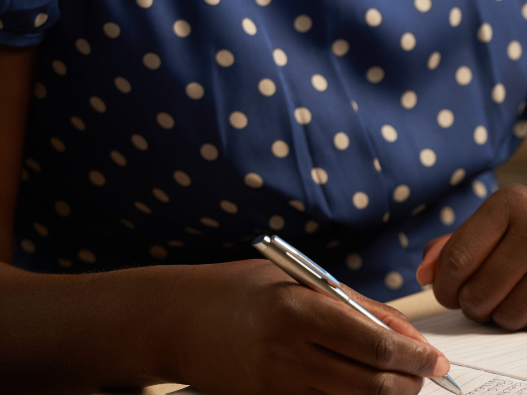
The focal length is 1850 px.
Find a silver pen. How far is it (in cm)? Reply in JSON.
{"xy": [322, 284], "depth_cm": 80.7}
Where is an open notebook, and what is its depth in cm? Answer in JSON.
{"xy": [497, 389], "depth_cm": 82.3}
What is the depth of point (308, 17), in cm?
101.5
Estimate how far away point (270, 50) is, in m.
0.988
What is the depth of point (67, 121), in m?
1.003
